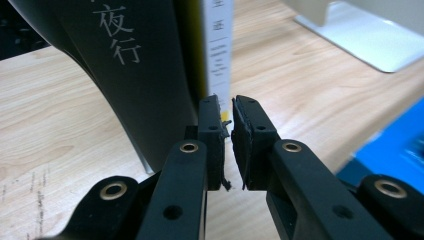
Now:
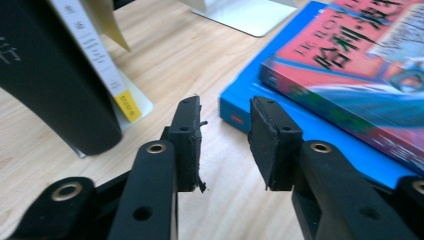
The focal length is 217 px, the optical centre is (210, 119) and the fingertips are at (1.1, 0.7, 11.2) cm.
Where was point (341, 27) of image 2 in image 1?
out of view
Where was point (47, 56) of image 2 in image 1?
[169, 62]
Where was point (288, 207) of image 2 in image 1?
out of view
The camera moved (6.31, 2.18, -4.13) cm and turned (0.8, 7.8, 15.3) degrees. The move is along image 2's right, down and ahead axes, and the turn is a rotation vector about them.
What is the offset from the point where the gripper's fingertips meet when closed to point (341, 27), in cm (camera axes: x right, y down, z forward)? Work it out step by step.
Same point in image 1: out of view, so can't triangulate
Depth ~ 18.0 cm
Right of the camera = (x - centre x) * depth / focal length = (341 - 210) * 18.0 / 217 = 10.9 cm
Down from the camera = (y - centre y) * depth / focal length = (27 - 119) * 18.0 / 217 = -7.6 cm
From the fingertips = (right, down, depth) - fingertips = (10.9, -7.6, 18.0) - (1.1, 0.7, 11.2) = (9.8, -8.3, 6.8) cm
If I closed now, would that point be between the fingertips? no
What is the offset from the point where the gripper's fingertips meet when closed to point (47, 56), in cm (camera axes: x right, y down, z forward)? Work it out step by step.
Same point in image 1: (169, 62)
Lens distortion: small
Without the rotation = (169, 62) rotated by (-0.8, -7.8, -15.3) degrees = (124, 80)
Shift in x = 124 - 47 = 77 px
Pixels from centre = 124 - 210 = -86 px
Depth = (focal length * move right - pixels from centre * move ahead) / shift = (217 * 6.31 - (-86) * (-4.13)) / 77 = (1369.27 - 355.18) / 77 = 1014.09 / 77 = 13.2 cm
Right of the camera ~ -10.1 cm
Down from the camera ~ -3.9 cm
From the fingertips = (right, down, depth) - fingertips = (-10.1, -3.9, 13.2) - (1.1, 0.7, 11.2) = (-11.2, -4.6, 2.0) cm
If I closed now, would that point be between the fingertips? no
